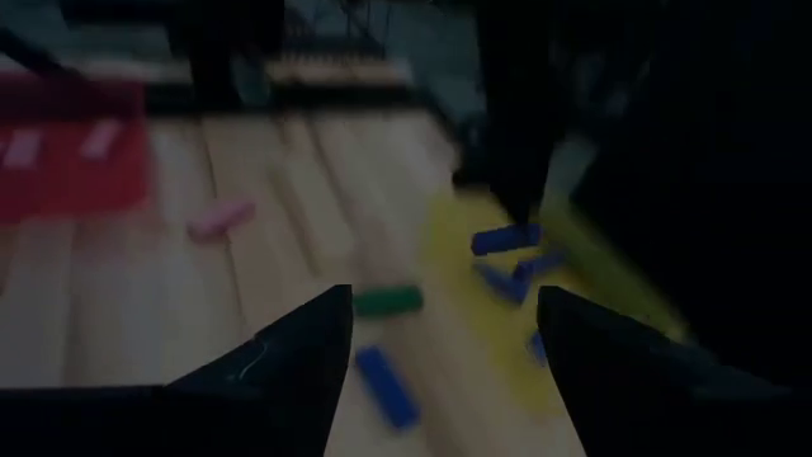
> With the gripper fixed, is moving the green block at [382, 302] to the right what it would take to align them?
Yes
> Gripper fingertips to the dark blue block at [399, 406], straight line: at most 6 in?
No
> Relative to where the green block at [382, 302] is in the frame, is the dark blue block at [399, 406] up or down?
Down
